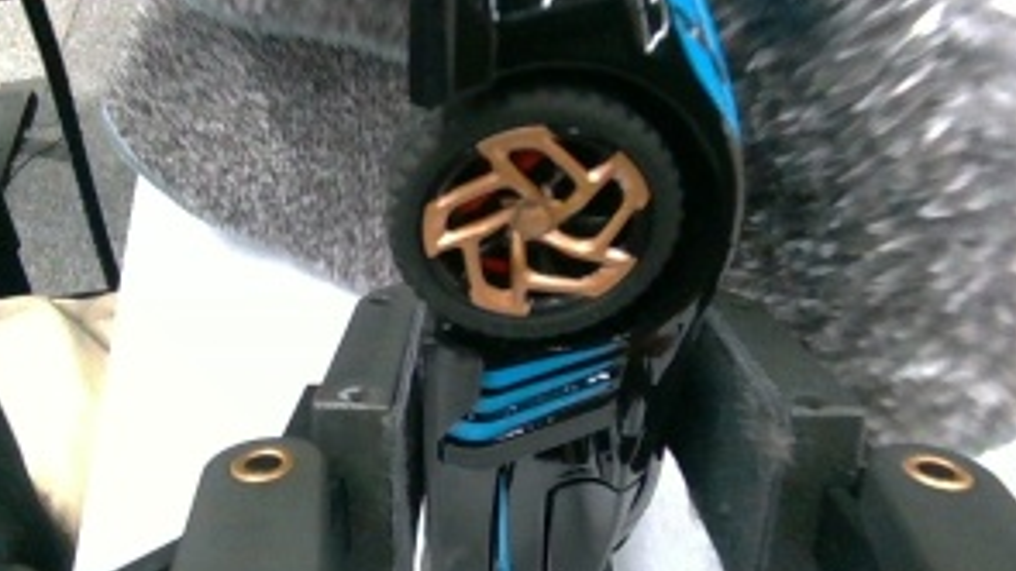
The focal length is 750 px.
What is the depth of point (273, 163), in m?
0.194
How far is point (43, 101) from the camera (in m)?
1.286
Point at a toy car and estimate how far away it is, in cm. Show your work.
Location: (566, 201)
Edge pixels: (425, 106), (735, 106)
Size in the image = 735 - 425 = 310 px
Actual size ≈ 2.8 cm
Depth = focal length · actual size / size in the image = 750 · 2.8 / 310 = 6.8 cm
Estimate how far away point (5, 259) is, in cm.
47.1
